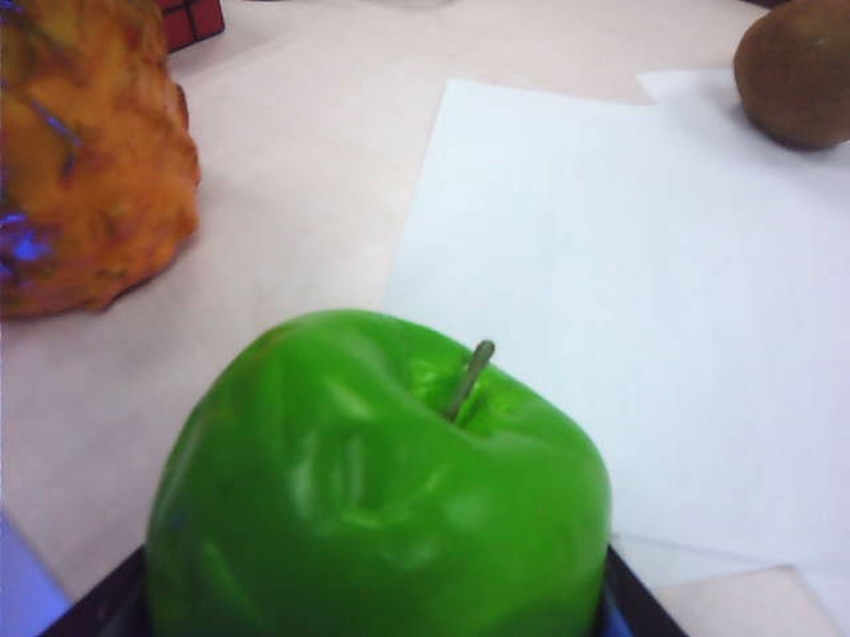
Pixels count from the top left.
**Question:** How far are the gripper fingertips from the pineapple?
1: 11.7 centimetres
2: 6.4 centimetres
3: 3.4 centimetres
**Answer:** 1

